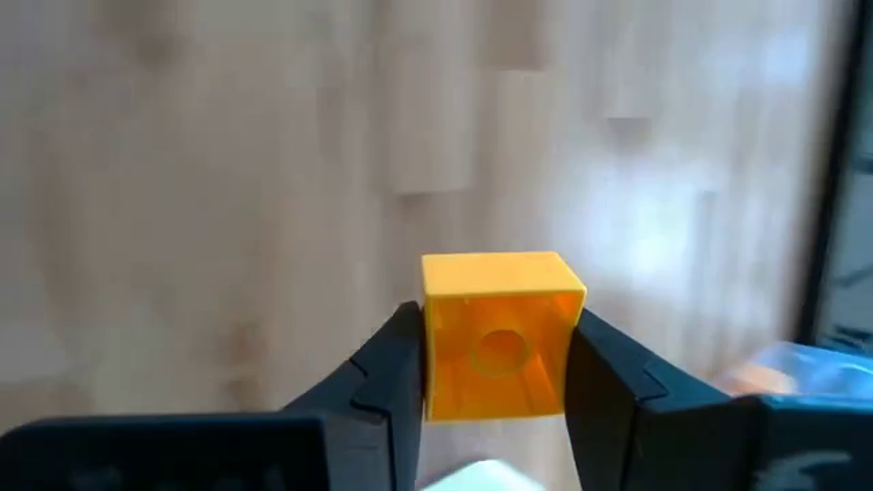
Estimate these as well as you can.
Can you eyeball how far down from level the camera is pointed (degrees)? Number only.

57

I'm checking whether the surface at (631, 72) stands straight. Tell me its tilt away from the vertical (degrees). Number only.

90

